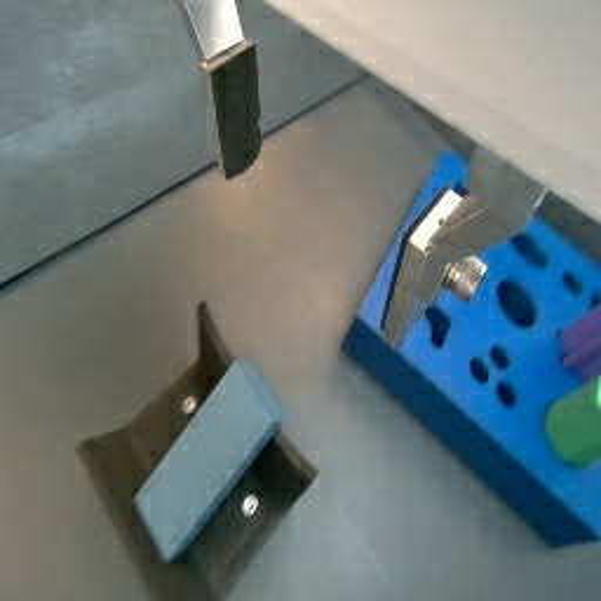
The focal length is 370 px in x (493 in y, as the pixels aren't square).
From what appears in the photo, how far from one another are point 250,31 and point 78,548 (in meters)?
0.417

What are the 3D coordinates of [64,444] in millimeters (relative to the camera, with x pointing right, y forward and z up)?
(-173, 275, -82)

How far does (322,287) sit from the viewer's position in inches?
14.98

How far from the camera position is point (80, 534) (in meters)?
0.255

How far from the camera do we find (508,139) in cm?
6.5

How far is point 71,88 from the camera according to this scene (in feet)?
1.069

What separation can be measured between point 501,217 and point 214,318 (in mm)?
288

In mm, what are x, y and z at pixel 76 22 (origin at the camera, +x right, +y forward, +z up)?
(-194, 324, 187)

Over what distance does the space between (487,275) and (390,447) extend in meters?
0.162

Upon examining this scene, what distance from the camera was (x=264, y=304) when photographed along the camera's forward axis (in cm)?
35.9

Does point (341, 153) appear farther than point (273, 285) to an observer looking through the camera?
Yes

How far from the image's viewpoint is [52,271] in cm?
32.8

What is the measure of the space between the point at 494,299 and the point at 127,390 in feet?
1.115

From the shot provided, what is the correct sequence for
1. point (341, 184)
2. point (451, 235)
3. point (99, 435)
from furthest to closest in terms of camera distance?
point (341, 184)
point (99, 435)
point (451, 235)

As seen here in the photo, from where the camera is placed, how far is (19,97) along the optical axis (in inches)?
11.99

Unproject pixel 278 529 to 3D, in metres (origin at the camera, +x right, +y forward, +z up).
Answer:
(-0.012, 0.281, -0.132)

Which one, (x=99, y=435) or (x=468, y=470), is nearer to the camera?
(x=99, y=435)

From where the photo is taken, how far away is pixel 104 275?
1.103 feet

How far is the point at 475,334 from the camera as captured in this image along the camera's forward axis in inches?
13.03

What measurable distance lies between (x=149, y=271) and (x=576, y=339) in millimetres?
400

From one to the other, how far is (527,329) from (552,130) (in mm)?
340

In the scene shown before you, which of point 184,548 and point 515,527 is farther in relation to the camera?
point 515,527

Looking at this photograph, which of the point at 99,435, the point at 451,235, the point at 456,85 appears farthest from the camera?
the point at 99,435
